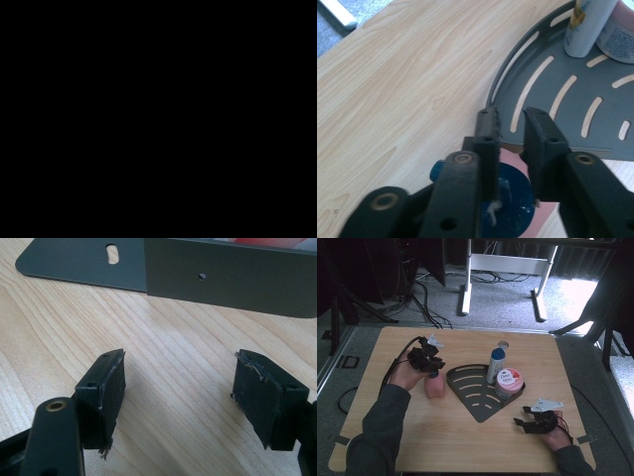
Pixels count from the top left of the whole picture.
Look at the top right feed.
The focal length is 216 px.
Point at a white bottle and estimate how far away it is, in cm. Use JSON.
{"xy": [585, 24], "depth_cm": 22.9}
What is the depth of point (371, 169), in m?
0.251
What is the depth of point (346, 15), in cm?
115.5
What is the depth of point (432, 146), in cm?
25.5
